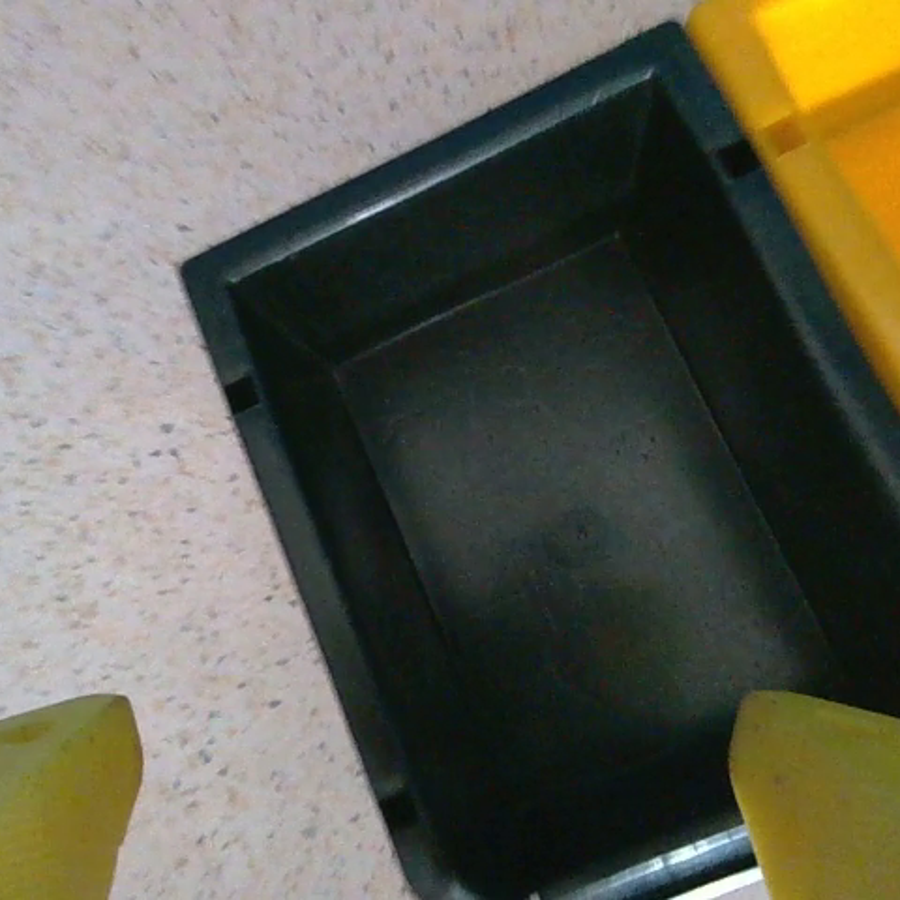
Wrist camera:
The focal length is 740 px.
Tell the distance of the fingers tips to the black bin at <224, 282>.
About 4.3 in.
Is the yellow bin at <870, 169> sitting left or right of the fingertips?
Right.
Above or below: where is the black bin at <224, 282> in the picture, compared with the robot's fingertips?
Above.
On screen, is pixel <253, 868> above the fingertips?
No.
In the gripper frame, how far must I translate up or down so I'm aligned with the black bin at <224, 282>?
Up: 1.4 in.
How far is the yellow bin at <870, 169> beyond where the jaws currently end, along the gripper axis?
About 6.3 in.
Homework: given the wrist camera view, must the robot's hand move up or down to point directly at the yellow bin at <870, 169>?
Up.
